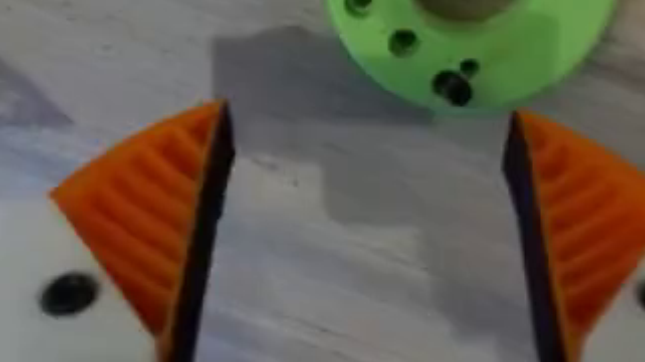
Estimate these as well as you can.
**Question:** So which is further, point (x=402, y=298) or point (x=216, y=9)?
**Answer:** point (x=402, y=298)

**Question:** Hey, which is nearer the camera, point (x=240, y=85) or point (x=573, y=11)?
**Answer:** point (x=573, y=11)

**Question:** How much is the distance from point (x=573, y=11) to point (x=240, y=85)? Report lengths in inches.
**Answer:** about 4.6 in

